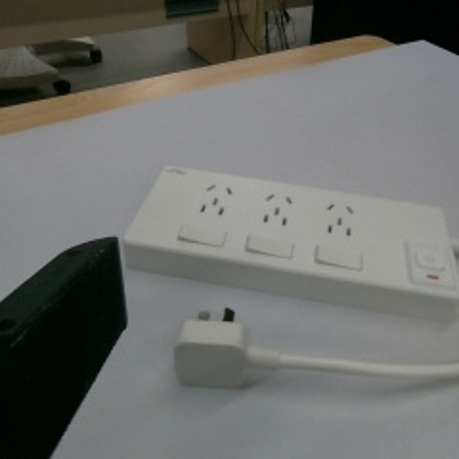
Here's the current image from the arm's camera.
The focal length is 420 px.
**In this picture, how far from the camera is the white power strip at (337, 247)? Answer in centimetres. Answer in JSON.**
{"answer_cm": 27}

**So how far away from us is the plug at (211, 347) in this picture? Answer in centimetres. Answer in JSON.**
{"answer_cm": 20}

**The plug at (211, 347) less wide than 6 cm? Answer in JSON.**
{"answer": true}

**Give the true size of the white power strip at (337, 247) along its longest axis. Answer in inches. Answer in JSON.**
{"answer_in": 8}

